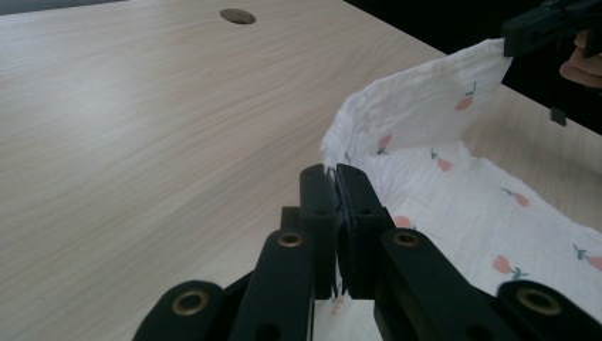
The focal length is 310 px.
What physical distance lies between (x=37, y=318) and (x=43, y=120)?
0.152 metres

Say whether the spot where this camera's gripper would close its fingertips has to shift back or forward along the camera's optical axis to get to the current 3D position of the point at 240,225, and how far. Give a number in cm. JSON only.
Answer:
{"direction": "forward", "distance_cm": 9.6}

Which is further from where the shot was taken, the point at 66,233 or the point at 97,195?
the point at 97,195

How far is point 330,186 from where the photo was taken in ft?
0.312

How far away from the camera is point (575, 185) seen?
0.344 metres

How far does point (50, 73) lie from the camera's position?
266 mm

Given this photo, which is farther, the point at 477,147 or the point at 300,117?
the point at 477,147

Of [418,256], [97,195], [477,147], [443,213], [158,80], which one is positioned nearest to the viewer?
[418,256]

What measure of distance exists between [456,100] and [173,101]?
247 millimetres

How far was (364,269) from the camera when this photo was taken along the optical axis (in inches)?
3.03

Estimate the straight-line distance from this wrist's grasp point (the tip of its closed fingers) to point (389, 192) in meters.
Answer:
0.157

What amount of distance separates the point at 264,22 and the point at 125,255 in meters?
0.369

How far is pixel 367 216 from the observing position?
7.6 centimetres

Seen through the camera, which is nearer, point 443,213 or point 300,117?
point 443,213

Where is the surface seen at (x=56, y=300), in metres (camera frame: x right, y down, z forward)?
(-0.126, 0.066, 0.157)

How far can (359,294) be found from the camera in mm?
78

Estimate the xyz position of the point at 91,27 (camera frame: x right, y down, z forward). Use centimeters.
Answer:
(-22.4, -15.3, 32.6)

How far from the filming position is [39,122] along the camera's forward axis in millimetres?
228

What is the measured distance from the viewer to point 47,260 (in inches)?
6.62

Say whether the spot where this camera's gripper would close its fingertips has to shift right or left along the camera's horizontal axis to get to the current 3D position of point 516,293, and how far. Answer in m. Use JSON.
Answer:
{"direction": "right", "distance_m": 0.030}

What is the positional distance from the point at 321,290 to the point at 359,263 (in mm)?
12

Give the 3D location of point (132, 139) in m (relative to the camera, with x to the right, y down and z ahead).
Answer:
(-0.131, -0.024, 0.238)

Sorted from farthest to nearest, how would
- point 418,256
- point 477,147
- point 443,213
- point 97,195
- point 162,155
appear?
point 477,147, point 443,213, point 162,155, point 97,195, point 418,256

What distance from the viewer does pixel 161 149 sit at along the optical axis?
0.238 meters

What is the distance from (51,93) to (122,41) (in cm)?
10.3

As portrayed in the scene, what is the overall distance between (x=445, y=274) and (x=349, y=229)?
0.083ft

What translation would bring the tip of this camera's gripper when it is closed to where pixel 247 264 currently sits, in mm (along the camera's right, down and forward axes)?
(-43, 51, 79)
